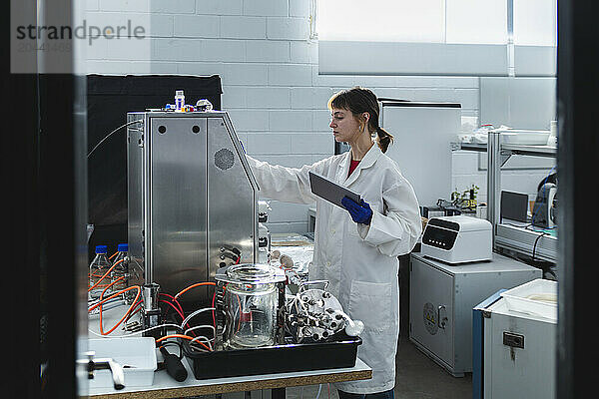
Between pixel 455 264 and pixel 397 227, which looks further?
pixel 455 264

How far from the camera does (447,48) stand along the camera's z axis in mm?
4738

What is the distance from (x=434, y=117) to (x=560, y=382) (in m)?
4.06

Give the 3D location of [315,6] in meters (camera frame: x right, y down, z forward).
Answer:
(0.12, -1.35, 4.48)

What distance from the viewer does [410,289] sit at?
3.91 meters

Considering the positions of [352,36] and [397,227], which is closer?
[397,227]

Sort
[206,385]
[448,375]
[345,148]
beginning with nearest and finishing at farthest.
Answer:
[206,385] → [448,375] → [345,148]

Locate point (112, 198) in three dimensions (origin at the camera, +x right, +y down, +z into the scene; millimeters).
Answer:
(-1158, -9, 3967)

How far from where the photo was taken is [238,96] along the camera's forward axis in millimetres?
4426

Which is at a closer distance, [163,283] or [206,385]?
[206,385]

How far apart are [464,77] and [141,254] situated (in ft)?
11.0

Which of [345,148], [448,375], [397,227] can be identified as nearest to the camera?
[397,227]

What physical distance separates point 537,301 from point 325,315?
1238 millimetres

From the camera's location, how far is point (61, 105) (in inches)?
20.3

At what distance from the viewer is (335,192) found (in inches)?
91.6

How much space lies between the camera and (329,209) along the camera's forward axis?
272 centimetres

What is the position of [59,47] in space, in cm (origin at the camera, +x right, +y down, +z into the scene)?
(-20, -12, 52)

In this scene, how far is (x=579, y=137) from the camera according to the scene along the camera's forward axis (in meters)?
0.50

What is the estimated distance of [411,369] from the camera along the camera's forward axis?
3.57 m

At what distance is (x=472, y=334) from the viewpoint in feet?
10.5

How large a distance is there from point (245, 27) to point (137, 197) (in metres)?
2.40

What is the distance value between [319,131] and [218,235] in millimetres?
2532

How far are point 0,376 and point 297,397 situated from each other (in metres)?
2.92
